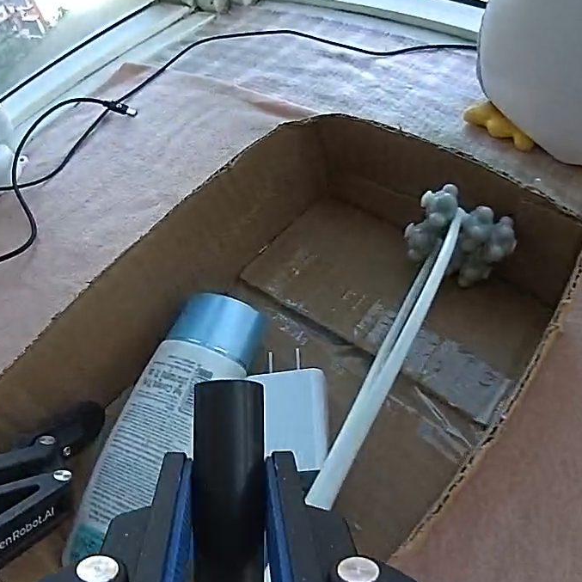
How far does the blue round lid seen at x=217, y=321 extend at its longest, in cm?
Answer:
4.1
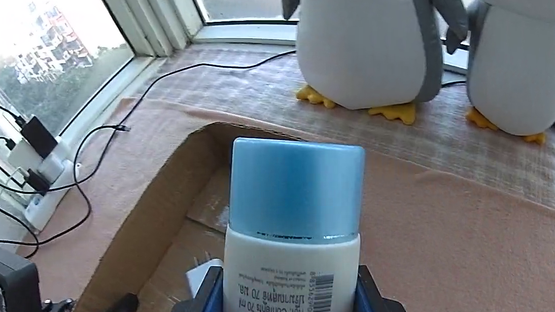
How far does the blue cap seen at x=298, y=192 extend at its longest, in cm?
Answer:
4.1
